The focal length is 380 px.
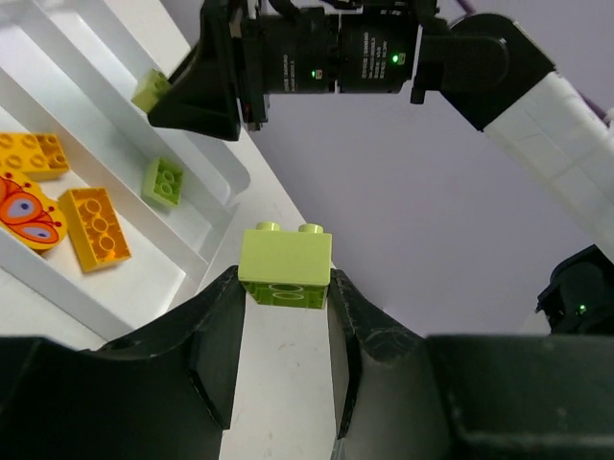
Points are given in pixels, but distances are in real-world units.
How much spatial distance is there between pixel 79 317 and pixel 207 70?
0.204 metres

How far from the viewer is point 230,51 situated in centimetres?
24.8

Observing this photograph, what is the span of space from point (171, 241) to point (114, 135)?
0.405 ft

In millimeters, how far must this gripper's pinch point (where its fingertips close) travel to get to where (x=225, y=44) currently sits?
176

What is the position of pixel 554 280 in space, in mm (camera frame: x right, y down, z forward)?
(254, 47, 371)

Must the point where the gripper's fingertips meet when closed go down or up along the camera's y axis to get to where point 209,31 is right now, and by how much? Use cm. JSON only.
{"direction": "up", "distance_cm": 14.8}

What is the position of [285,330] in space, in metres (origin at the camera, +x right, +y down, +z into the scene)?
(-0.019, 0.124, 0.484)

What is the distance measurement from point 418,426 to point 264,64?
0.272 metres

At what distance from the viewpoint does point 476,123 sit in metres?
0.270

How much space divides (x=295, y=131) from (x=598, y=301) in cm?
46.8

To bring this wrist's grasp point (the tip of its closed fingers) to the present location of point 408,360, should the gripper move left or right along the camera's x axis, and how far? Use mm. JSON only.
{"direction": "right", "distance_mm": 17}

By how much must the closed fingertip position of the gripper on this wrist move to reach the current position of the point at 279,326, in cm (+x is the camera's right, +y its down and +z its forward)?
(-2.0, 10.1, 32.8)

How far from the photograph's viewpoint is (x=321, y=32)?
261 millimetres

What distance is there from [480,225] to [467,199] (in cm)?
5.3

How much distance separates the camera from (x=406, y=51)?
26.3cm

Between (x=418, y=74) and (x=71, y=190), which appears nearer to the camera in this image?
(x=418, y=74)

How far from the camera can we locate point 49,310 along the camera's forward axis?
0.267 meters

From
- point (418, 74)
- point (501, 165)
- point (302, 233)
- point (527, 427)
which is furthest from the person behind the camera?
point (501, 165)

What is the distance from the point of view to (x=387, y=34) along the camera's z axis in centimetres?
26.0

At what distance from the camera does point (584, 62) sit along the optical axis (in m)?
0.483

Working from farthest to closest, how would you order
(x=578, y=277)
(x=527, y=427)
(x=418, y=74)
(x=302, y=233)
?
(x=578, y=277) → (x=418, y=74) → (x=302, y=233) → (x=527, y=427)

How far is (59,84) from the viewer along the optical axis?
34.2 centimetres

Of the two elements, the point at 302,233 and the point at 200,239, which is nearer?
the point at 302,233

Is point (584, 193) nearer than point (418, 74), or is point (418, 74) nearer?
point (418, 74)

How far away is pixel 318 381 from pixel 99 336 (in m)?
0.301

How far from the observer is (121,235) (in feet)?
1.020

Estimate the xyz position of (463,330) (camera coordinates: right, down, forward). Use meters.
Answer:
(0.322, 0.190, 0.736)
